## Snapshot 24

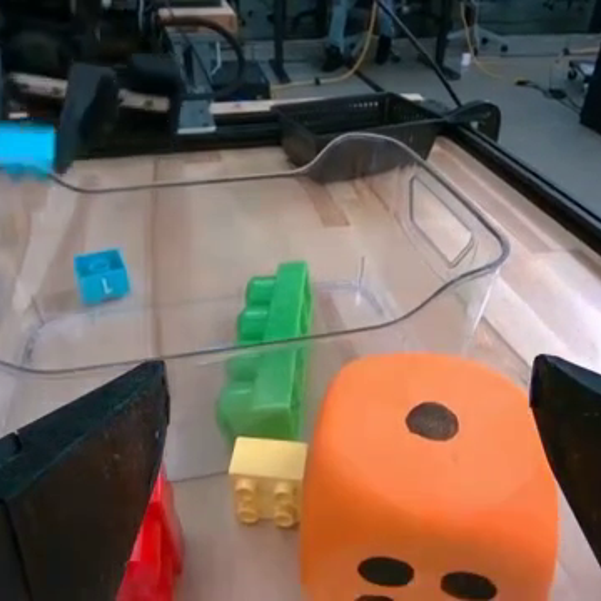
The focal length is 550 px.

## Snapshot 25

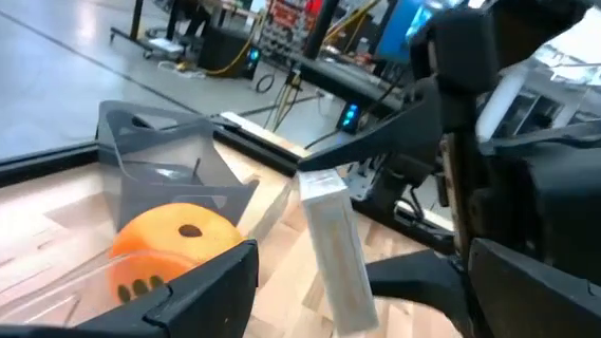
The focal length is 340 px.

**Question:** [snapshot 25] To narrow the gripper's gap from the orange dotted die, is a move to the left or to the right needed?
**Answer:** left

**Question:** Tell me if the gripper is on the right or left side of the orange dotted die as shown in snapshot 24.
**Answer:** left

